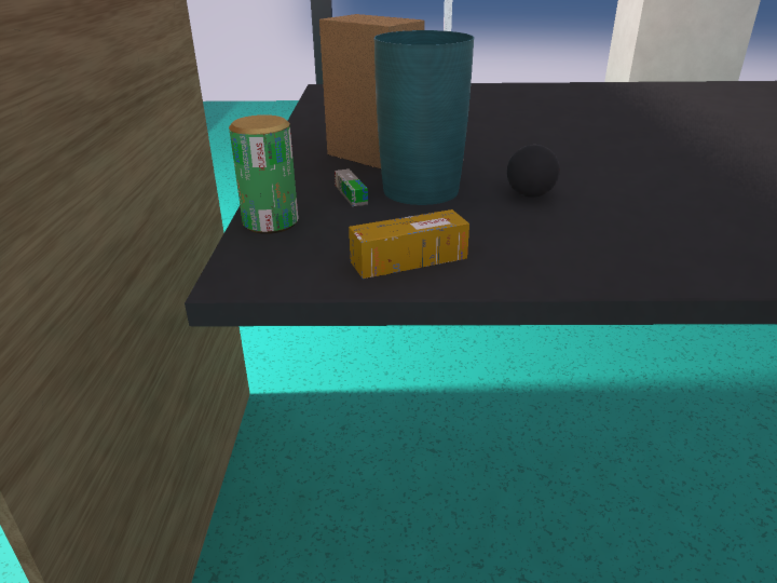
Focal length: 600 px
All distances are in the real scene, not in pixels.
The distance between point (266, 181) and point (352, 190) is 13 cm.
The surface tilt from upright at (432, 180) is 5 deg.
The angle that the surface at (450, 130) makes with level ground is 87 deg.
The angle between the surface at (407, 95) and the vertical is 1 deg.
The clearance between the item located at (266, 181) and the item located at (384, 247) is 11 cm.
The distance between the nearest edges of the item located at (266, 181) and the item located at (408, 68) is 12 cm.
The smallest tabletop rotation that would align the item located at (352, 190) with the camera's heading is 20 deg.
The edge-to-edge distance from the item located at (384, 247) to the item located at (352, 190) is 14 cm.
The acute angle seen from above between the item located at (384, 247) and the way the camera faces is 69 deg.
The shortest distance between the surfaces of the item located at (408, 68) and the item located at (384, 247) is 11 cm.
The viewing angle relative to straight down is 59 deg.
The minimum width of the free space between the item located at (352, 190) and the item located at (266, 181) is 7 cm.
